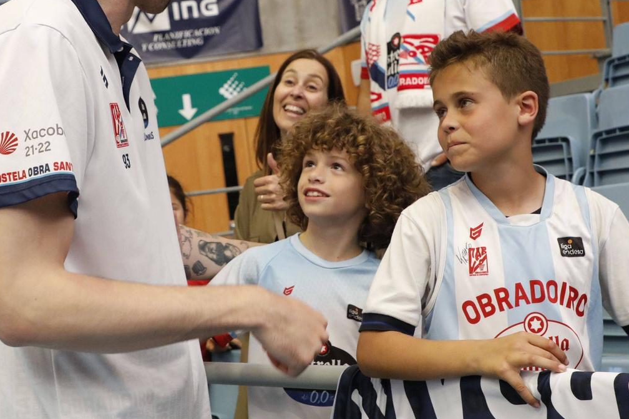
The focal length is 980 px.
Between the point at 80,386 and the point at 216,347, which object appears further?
the point at 216,347

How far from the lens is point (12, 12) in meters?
1.10

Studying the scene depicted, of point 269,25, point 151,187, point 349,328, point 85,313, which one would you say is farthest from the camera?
point 269,25

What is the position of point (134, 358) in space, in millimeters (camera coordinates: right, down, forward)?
(-211, 174, 1149)

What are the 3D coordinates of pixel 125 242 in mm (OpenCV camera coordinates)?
(-221, 39, 1142)

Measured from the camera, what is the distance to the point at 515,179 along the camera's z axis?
170 cm

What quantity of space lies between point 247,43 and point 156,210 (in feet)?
27.5

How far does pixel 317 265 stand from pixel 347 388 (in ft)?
1.95

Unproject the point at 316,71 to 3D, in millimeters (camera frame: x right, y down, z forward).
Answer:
(4, -405, 2852)

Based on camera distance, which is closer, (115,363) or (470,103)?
(115,363)

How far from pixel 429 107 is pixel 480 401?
153cm

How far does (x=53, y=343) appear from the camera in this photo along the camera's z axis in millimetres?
1023

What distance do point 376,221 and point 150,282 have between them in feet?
3.04

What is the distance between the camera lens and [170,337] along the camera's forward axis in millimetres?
1060

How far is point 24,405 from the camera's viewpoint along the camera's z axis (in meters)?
1.16

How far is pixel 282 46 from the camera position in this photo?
31.2 ft

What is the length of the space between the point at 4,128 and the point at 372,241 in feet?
3.81

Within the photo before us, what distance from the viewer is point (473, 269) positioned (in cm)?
164

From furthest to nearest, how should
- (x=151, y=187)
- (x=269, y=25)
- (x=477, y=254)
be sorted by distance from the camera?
1. (x=269, y=25)
2. (x=477, y=254)
3. (x=151, y=187)

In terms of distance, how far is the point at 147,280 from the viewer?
1.17 metres

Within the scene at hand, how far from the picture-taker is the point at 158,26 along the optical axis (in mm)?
9163

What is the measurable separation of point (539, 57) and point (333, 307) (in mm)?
632

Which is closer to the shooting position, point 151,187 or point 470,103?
point 151,187
